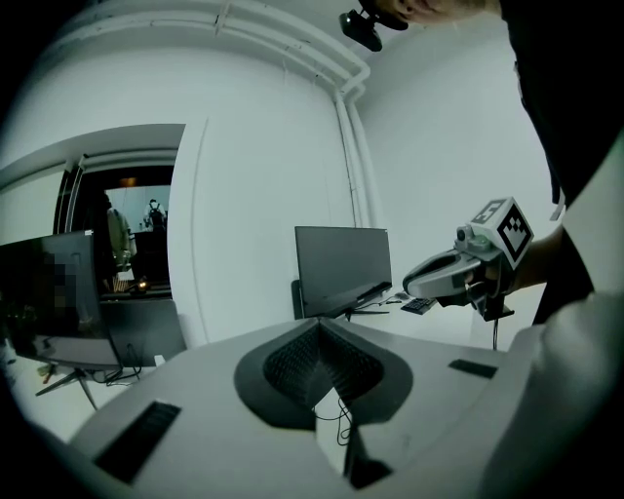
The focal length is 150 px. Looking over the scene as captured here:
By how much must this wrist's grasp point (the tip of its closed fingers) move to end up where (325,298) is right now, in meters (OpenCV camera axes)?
(0.034, 0.152, 0.461)

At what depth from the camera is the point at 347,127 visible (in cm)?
107.8

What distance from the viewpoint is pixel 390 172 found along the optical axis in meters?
1.11

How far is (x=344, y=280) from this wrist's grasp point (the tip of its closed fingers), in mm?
545

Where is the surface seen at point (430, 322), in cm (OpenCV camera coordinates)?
(53.3, 34.4, 53.3)

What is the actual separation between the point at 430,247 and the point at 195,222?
142.5 centimetres

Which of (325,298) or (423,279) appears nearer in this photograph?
(423,279)

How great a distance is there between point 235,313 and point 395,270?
118.3 cm

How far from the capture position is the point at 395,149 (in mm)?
1047

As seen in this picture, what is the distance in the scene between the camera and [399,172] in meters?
1.05

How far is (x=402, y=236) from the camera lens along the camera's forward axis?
43.01 inches

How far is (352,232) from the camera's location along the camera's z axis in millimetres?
682

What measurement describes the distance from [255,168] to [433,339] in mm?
1098

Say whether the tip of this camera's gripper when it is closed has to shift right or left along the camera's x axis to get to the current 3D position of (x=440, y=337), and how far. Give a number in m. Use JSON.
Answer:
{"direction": "right", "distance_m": 0.472}

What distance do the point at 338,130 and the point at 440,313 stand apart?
156.4 centimetres

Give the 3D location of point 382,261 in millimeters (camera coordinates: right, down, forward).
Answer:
(392, 80, 804)

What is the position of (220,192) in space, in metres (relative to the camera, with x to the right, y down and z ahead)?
(-0.418, -0.247, 0.568)

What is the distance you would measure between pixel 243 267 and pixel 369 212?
1.01 m

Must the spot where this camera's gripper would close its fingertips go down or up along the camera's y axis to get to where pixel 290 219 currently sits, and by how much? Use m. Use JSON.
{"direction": "up", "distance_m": 0.203}

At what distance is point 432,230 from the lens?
0.92 meters

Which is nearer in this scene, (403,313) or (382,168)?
(403,313)

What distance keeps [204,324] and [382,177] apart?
156.2 centimetres

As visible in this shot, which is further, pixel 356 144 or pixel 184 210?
pixel 356 144

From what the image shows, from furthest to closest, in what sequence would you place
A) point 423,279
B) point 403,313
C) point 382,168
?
point 382,168, point 403,313, point 423,279

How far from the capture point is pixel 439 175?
2.740ft

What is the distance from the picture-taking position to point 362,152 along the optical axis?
1.16 m

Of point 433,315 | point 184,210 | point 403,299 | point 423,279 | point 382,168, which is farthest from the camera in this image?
point 382,168
